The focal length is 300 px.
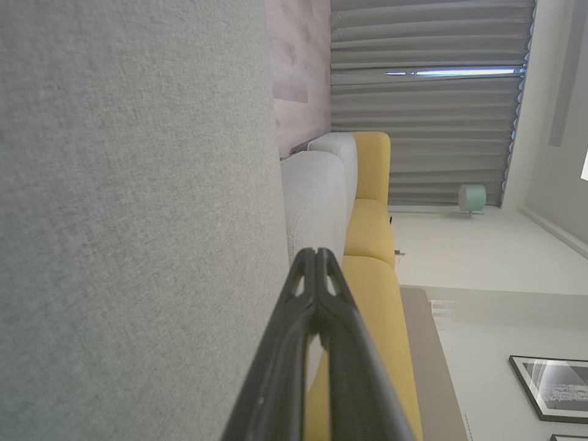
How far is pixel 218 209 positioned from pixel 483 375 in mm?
1882

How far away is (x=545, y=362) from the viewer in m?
1.501

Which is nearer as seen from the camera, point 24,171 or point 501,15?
point 24,171

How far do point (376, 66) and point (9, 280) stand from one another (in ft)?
11.963

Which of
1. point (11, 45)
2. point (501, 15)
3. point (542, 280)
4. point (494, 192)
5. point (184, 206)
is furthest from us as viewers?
point (494, 192)

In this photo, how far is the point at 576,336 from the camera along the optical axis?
1.687 meters

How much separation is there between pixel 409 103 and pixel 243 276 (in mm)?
3489

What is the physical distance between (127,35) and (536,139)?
3.931 meters

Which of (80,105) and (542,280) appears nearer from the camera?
(80,105)

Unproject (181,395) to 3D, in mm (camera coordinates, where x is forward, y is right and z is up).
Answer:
(185, -70, -110)

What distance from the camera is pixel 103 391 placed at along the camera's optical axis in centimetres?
13.4

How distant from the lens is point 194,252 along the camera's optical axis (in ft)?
0.650

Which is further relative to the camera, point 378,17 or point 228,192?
point 378,17

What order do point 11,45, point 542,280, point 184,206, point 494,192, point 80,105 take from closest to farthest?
1. point 11,45
2. point 80,105
3. point 184,206
4. point 542,280
5. point 494,192

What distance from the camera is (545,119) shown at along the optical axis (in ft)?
9.457

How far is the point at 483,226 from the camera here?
9.231ft

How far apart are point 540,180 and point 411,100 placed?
62.82 inches

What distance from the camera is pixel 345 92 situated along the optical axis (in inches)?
131.63

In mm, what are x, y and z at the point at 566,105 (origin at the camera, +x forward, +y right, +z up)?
(2616, 2568, 1100)

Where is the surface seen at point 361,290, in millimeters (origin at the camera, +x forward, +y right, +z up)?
(1389, 319, -330)

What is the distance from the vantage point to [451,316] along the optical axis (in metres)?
1.907

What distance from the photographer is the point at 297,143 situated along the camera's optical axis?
196.9 cm

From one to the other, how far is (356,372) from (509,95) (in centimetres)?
388.9
